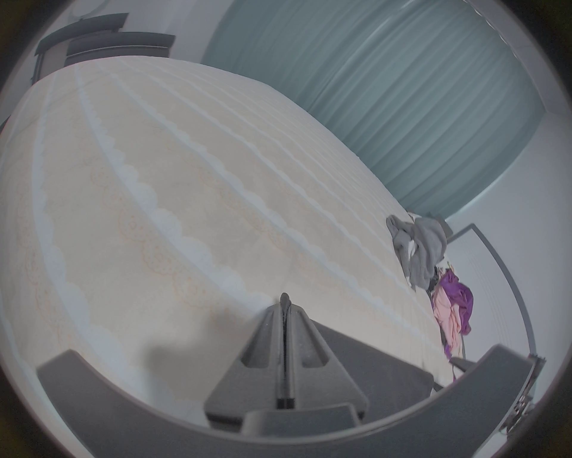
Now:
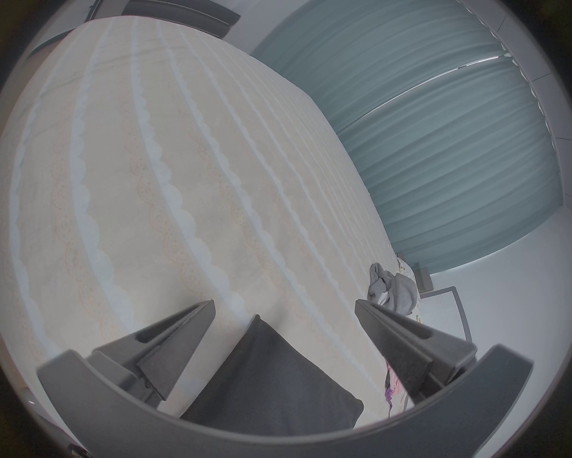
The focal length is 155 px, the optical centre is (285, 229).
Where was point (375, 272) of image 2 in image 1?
[392, 225]
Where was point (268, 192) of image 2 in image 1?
[243, 155]
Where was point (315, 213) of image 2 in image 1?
[307, 172]
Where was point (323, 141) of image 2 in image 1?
[294, 115]
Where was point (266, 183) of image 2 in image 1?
[239, 148]
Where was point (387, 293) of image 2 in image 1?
[414, 242]
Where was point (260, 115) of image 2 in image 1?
[218, 99]
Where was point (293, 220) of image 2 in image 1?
[281, 179]
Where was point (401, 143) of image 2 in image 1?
[373, 99]
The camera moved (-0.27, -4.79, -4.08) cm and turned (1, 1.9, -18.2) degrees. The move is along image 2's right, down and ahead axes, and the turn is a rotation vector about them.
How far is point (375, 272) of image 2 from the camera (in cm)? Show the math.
Same point in image 1: (392, 225)
Lens distortion: too large to triangulate
Depth ≈ 44.5 cm
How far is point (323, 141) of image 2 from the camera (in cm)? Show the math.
Same point in image 1: (294, 115)
Lens distortion: too large to triangulate
Depth ≈ 58.7 cm
